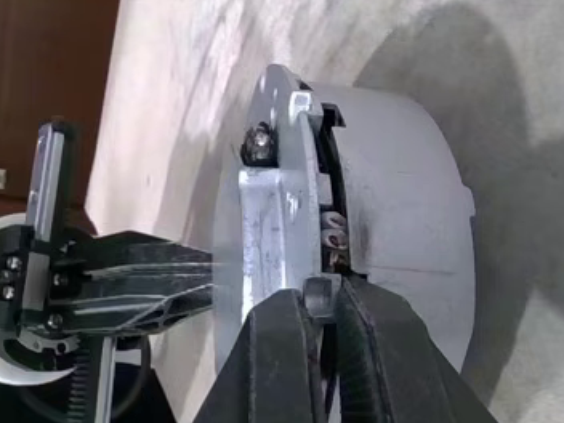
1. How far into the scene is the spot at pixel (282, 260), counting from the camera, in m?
0.127 m.
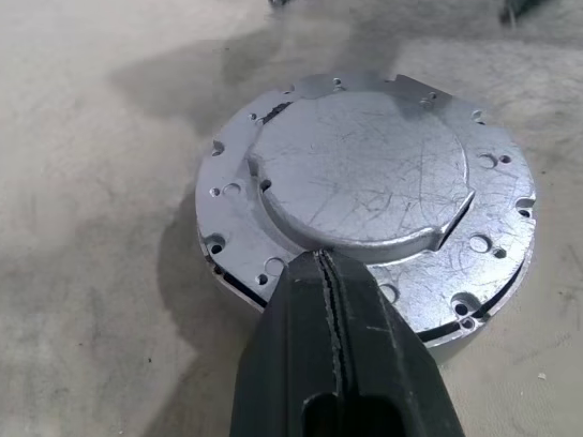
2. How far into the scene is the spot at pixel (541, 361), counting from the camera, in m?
0.122 m.
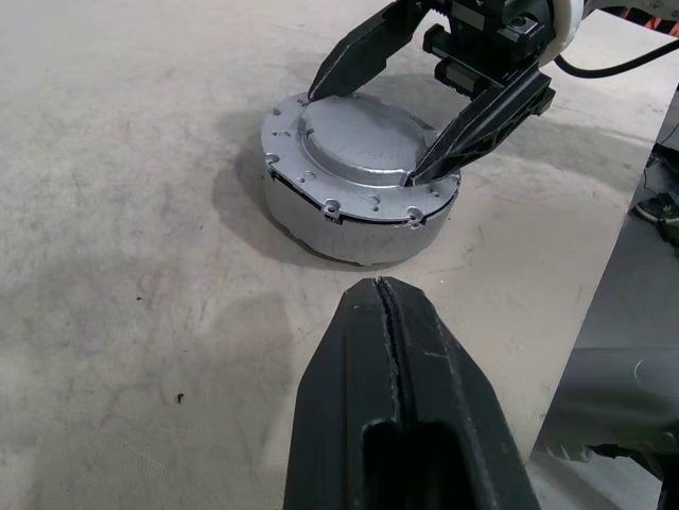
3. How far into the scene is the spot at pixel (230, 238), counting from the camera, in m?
0.193 m.
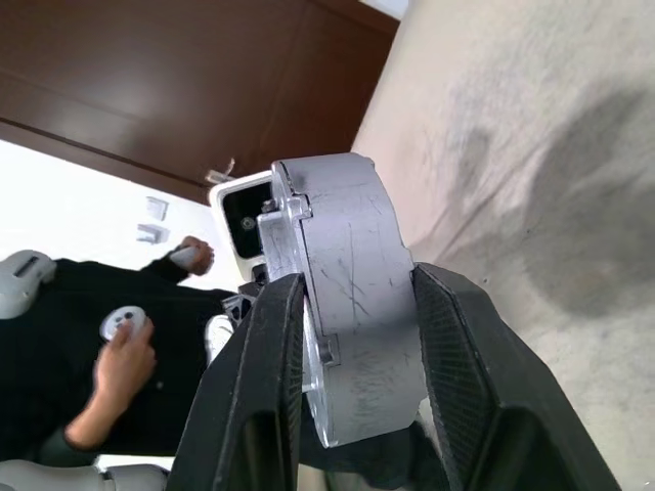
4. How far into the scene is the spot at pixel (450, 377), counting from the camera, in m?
0.074 m.
